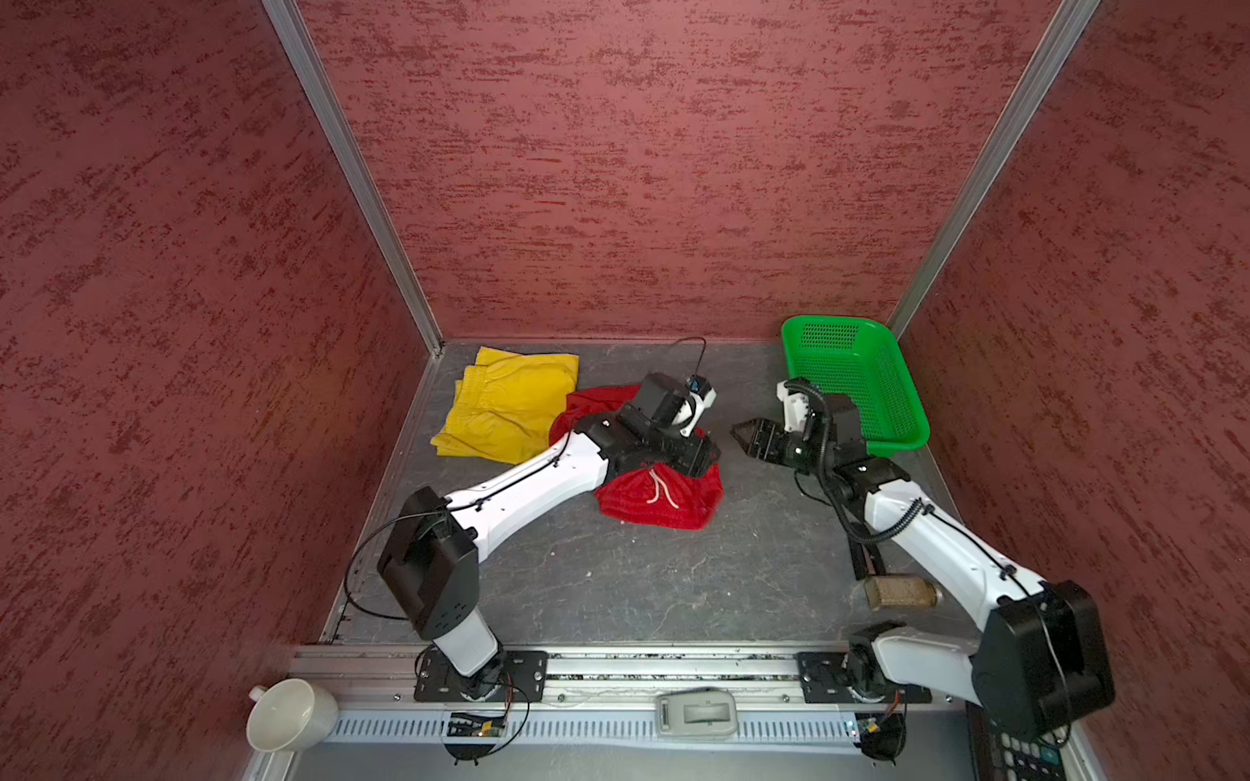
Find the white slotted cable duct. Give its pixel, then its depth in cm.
(788, 723), 72.1 cm
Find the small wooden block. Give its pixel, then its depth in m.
(881, 591), 0.800 m
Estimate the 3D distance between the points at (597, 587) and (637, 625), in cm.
9.6
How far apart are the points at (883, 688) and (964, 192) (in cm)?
91.0
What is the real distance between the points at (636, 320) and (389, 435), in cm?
64.0
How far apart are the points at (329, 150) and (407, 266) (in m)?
0.277
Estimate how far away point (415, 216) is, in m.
0.994
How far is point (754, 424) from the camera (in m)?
0.760
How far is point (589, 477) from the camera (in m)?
0.557
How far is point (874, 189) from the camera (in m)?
0.950
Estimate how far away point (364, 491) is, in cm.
96.6
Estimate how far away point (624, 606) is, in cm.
82.6
